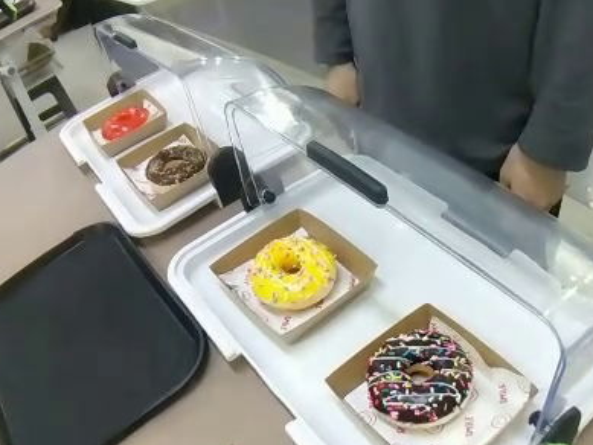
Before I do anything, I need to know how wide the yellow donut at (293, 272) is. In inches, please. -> 3.6 inches or so.
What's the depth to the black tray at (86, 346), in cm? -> The depth is 58.1 centimetres.
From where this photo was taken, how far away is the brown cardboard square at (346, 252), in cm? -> 59.3 centimetres or so.
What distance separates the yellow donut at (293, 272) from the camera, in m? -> That's 0.596 metres.
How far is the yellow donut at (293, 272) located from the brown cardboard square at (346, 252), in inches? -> approx 2.4 inches
